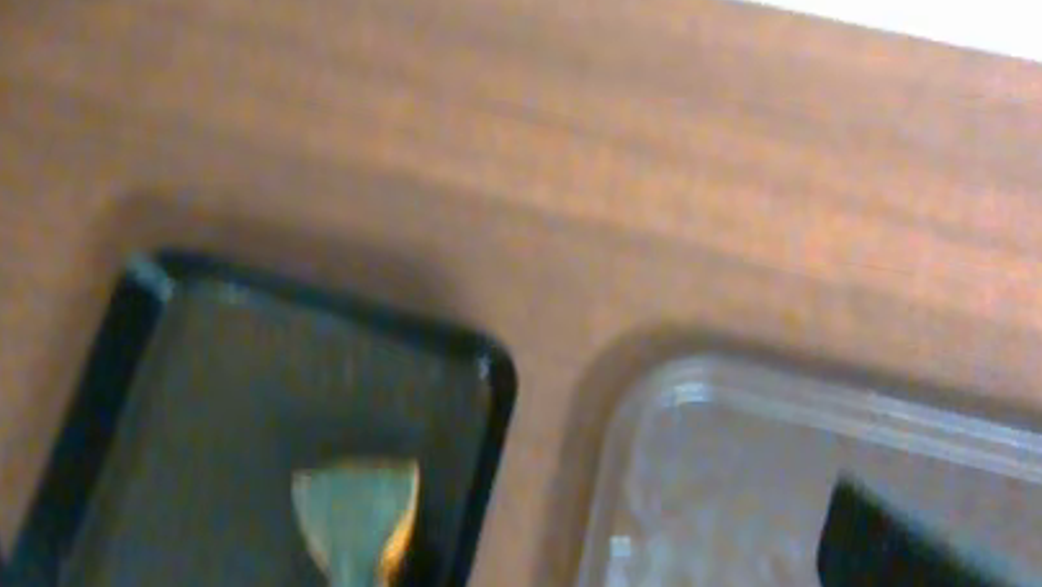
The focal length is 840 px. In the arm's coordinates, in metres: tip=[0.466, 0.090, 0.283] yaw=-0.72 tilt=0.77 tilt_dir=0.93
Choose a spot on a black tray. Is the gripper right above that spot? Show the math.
Black tray: pixel (209, 415)
Spot straight below the gripper: (464, 507)
Gap right in the picture ≈ -0.121 m
Gap up in the picture ≈ 0.041 m
Picture right, in the arm's axes = (cos(yaw), sin(yaw)) = (cos(-0.72), sin(-0.72)) = (0.752, -0.659)
Picture up, in the arm's axes = (-sin(yaw), cos(yaw)) = (0.659, 0.752)
Move = gap right · picture right + gap up · picture up = -0.121 · (0.752, -0.659) + 0.041 · (0.659, 0.752) = (-0.064, 0.111) m
Target = tip + move = (0.466, 0.090) + (-0.064, 0.111) = (0.402, 0.201) m
Length of the move = √((-0.064)² + 0.111²) = 0.128 m
Lined up (within 0.02 m)? 0.128 ≥ 0.02, so no
